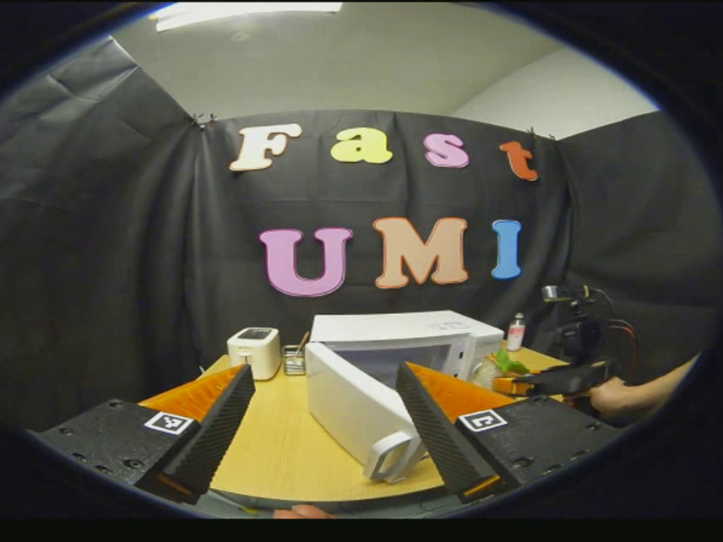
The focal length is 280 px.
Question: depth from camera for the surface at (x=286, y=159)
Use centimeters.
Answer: 89.7

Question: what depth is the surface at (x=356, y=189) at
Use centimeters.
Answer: 91.8

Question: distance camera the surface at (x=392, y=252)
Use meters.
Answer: 0.919

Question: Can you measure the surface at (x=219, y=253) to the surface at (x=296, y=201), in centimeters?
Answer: 35.8

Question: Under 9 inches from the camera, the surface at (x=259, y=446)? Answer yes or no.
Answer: No.

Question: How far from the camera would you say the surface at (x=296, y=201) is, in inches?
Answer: 35.6

